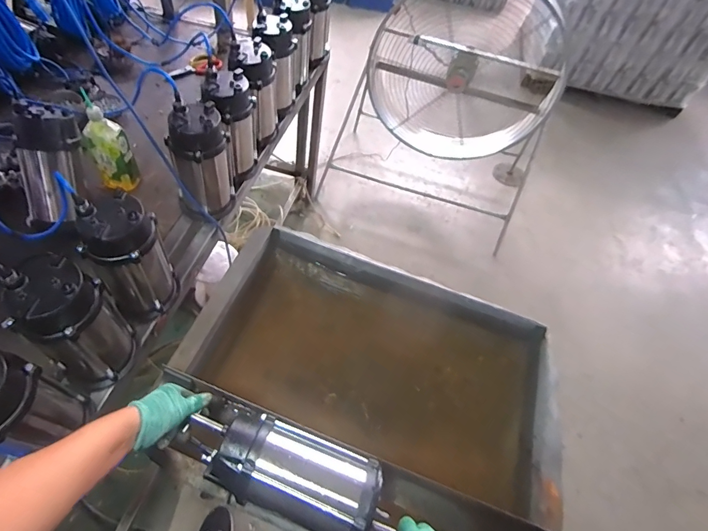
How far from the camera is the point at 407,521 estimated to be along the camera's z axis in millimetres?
599

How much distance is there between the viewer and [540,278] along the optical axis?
208.9cm

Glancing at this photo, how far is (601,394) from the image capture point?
5.607 feet

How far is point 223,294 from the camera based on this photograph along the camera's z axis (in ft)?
2.782

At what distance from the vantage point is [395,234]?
207.8cm

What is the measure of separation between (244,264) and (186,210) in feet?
0.780

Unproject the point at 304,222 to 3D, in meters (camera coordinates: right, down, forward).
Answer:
(-0.263, -0.221, 2.017)

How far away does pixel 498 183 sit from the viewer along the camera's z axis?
2389 millimetres

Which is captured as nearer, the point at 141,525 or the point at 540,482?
the point at 540,482

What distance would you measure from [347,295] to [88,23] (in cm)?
90.2

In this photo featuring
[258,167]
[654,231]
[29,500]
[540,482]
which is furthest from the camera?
[654,231]

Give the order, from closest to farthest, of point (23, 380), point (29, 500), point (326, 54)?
point (29, 500) < point (23, 380) < point (326, 54)

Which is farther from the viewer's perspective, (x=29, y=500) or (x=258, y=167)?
(x=258, y=167)

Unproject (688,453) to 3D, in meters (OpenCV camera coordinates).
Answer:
(1.227, 0.699, 1.631)

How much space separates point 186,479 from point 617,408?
1645 mm

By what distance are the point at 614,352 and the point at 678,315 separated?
1.189 ft

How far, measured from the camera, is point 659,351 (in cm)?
185.7

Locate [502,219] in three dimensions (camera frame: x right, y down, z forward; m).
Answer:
(0.694, -0.220, 1.986)

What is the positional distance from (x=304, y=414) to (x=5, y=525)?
2.091ft

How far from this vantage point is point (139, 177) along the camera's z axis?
1.004 m

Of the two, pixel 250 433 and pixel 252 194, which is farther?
pixel 252 194

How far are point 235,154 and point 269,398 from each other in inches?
24.72

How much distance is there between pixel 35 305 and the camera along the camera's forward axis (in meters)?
0.524
